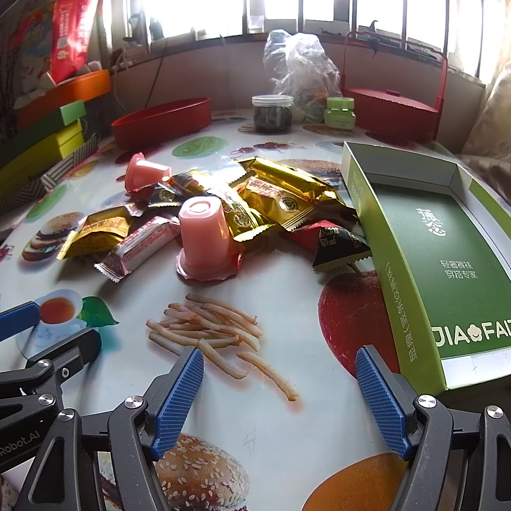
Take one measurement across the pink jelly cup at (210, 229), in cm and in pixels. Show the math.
Real size: about 5.2 cm
Edge pixels: (208, 280), (212, 196)
Size in pixels = sqrt((212 - 208)^2 + (280 - 196)^2) = 84 px
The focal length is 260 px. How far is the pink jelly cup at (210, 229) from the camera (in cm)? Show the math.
Distance from the camera = focal length * real size / size in pixels = 260 * 5.2 / 84 = 16.1 cm
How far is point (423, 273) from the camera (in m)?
0.16
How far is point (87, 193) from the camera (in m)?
0.26
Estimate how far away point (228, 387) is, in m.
0.11
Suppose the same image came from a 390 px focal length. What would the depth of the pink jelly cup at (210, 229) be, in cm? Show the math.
Distance from the camera = focal length * real size / size in pixels = 390 * 5.2 / 84 = 24.1 cm
